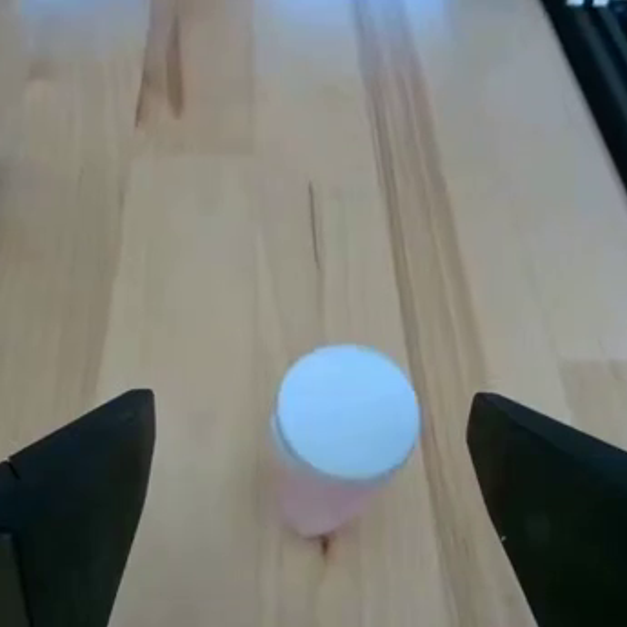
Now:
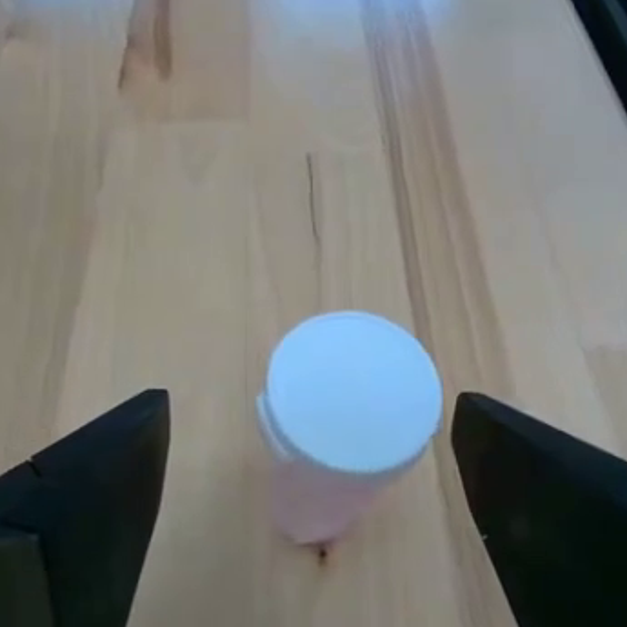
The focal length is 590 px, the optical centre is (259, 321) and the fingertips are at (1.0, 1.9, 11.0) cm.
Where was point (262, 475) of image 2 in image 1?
[273, 478]
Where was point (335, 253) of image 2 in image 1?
[334, 275]
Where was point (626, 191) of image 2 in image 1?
[599, 214]
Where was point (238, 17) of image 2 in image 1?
[244, 53]
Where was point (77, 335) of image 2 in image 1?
[105, 356]
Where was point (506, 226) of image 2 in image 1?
[489, 247]
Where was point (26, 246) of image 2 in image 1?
[58, 274]
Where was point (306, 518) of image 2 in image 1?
[308, 517]
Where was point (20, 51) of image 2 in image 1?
[44, 91]
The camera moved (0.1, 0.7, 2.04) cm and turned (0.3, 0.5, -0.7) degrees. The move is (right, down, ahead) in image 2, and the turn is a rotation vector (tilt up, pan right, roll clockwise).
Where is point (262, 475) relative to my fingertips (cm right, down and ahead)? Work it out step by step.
Match in image 1: (273, 478)
Lens distortion: small
With the camera's turn undone = (273, 478) rotated by (-0.3, -0.5, 0.7) degrees = (266, 481)
Shift in y = 481 - 475 = 6 px, too small to triangulate
Depth by eye ≈ 14.2 cm
Right of the camera = (x - centre x) * depth / focal length = (262 - 259) * 14.2 / 590 = 0.1 cm
Down from the camera = (y - centre y) * depth / focal length = (475 - 321) * 14.2 / 590 = 3.7 cm
From the fingertips = (right, down, depth) - fingertips = (0.1, 3.7, 14.2) - (1.0, 1.9, 11.0) = (-0.9, 1.8, 3.2) cm
Between the fingers? no
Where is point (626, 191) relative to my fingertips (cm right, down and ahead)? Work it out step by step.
Match in image 1: (599, 214)
Lens distortion: small
With the camera's turn undone = (599, 214) rotated by (-0.3, -0.5, 0.7) degrees = (593, 222)
Shift in x = 593 - 626 = -33 px
Pixels from centre = 593 - 259 = 334 px
Depth = (focal length * move right - pixels from centre * move ahead) / shift = (590 * 0.1 - 334 * 2.04) / (-33) = (59 - 681.36) / (-33) = -622.36 / (-33) = 18.9 cm
Right of the camera = (x - centre x) * depth / focal length = (626 - 259) * 18.9 / 590 = 11.8 cm
Down from the camera = (y - centre y) * depth / focal length = (191 - 321) * 18.9 / 590 = -4.2 cm
From the fingertips = (right, down, depth) - fingertips = (11.8, -4.2, 18.9) - (1.0, 1.9, 11.0) = (10.8, -6.1, 7.9) cm
Between the fingers? no
